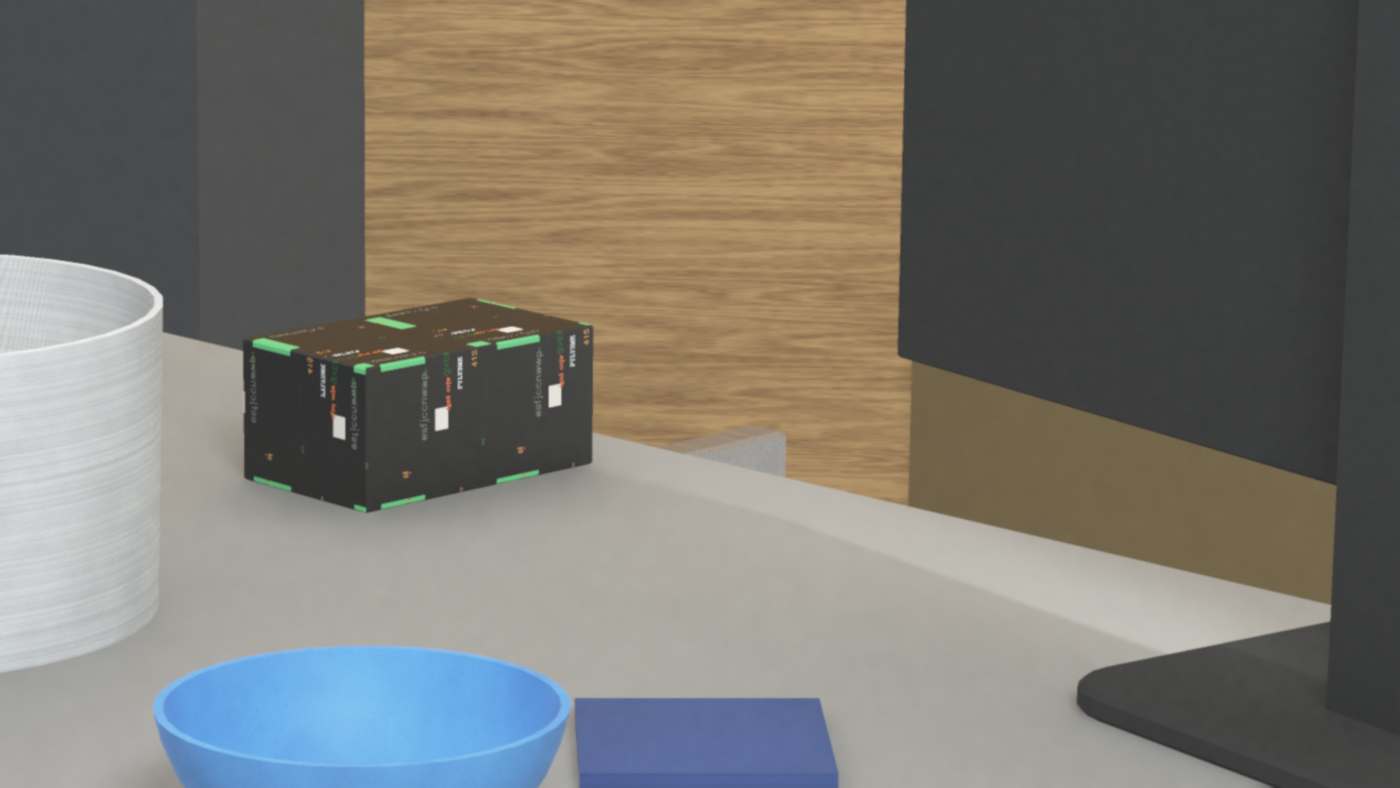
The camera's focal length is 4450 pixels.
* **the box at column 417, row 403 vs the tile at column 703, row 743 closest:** tile
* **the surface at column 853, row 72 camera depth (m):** 4.19
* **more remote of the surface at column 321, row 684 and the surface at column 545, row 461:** surface at column 545, row 461
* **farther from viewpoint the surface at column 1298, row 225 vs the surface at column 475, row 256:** surface at column 475, row 256
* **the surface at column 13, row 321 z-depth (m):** 1.72
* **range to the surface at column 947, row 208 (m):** 1.69
